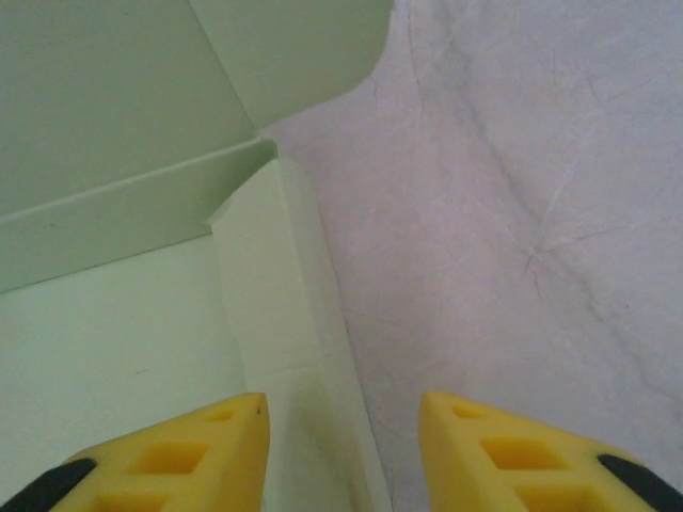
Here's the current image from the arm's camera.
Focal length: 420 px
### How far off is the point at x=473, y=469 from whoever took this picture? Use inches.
Roughly 2.4 in from the viewpoint.

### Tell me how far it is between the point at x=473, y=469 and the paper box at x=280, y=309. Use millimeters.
It's about 55 mm.

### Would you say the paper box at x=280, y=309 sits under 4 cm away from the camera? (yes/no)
no

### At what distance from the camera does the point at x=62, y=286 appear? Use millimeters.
150 mm or so.

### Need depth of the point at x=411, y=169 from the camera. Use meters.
It's roughly 0.141 m from the lens.

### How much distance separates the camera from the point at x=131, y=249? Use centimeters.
14.1 cm.

